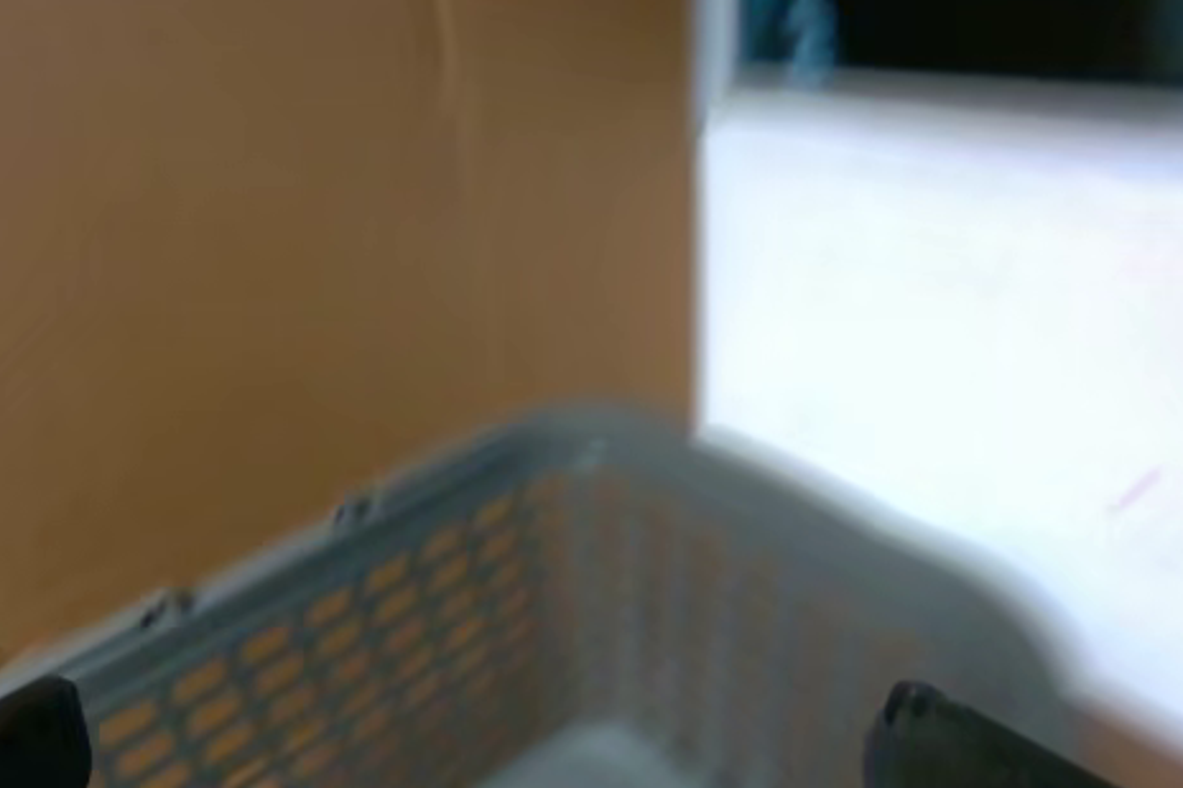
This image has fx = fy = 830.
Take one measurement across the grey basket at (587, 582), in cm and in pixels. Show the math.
Real span ≈ 36.6 cm
Edge pixels: (85, 651), (1038, 647)
Span in the image = √((1038 − 85)² + (651 − 647)²) = 953 px
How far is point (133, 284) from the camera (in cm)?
43.9
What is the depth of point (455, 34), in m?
0.490
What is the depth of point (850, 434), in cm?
65.9
